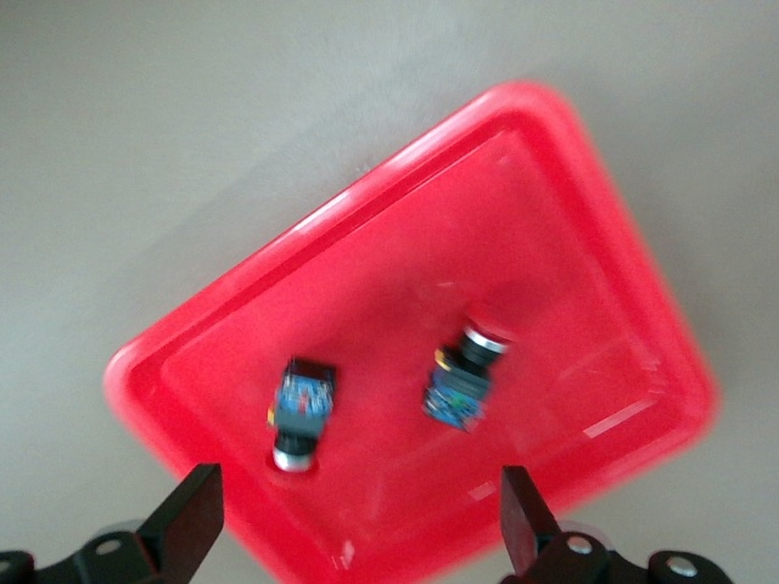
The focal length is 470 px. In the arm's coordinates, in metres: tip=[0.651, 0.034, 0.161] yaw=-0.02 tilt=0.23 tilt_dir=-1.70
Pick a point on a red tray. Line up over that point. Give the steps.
Red tray: at (496, 213)
Going straight down, the gripper lands at: (383, 314)
Offset right in the picture: about 0.073 m
Offset up in the picture: about 0.066 m
Picture right, in the arm's axes = (cos(yaw), sin(yaw)) = (cos(-0.02), sin(-0.02)) = (1.000, -0.020)
Picture up, in the arm's axes = (-sin(yaw), cos(yaw)) = (0.020, 1.000)
Move = offset right * picture right + offset up * picture up = 0.073 * (1.000, -0.020) + 0.066 * (0.020, 1.000) = (0.074, 0.065) m
Goal = tip + move = (0.651, 0.034) + (0.074, 0.065) = (0.725, 0.099) m
Length of the move = sqrt(0.074^2 + 0.065^2) = 0.098 m
Lined up before moving (within 0.02 m)? 0.098 >= 0.02, so no
